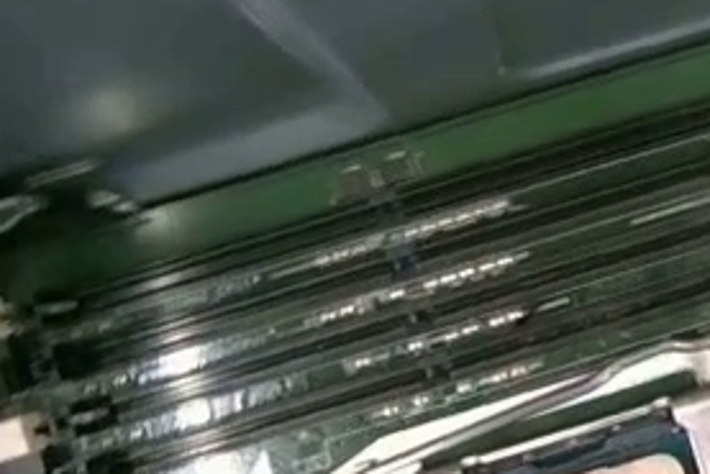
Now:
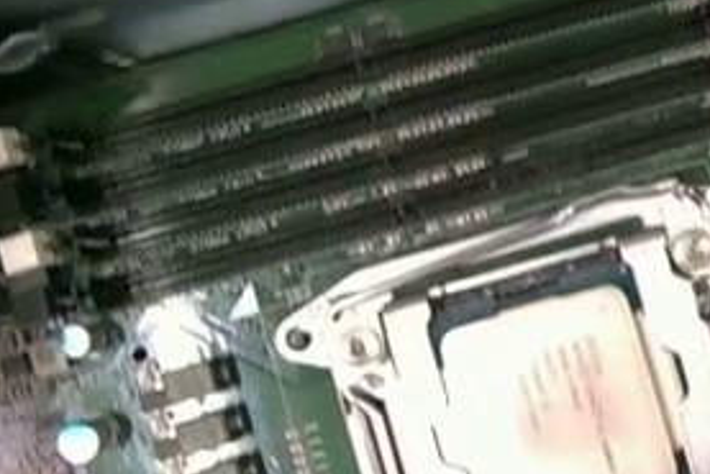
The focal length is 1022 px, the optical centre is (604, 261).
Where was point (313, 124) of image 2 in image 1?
[331, 275]
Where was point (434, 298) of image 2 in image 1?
[468, 468]
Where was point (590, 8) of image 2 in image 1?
[635, 140]
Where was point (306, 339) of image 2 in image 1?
out of view
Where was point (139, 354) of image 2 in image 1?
out of view
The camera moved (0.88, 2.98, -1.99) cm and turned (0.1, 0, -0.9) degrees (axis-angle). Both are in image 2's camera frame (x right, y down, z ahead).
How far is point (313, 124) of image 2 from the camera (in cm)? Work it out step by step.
In image 1: (331, 275)
Lens distortion: small
Without the rotation = (331, 275) rotated by (-0.1, 0, 0.9) degrees = (331, 272)
Disparity in y = 272 - 124 = 148 px
Pixels from centre = 272 - 261 = 11 px
Depth = (focal length · move down - pixels from centre · move ahead) / disparity = (1022 · 2.98 - 11 · (-1.99)) / 148 = (3045.56 - (-21.89)) / 148 = 3067.45 / 148 = 20.7 cm
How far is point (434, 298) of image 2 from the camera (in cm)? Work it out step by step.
In image 1: (468, 468)
Lens distortion: small
Without the rotation = (468, 468) rotated by (-0.1, 0, 0.9) degrees = (465, 468)
Disparity in y = 468 - 298 = 170 px
Pixels from centre = 468 - 261 = 207 px
Depth = (focal length · move down - pixels from centre · move ahead) / disparity = (1022 · 2.98 - 207 · (-1.99)) / 170 = (3045.56 - (-411.93)) / 170 = 3457.49 / 170 = 20.3 cm
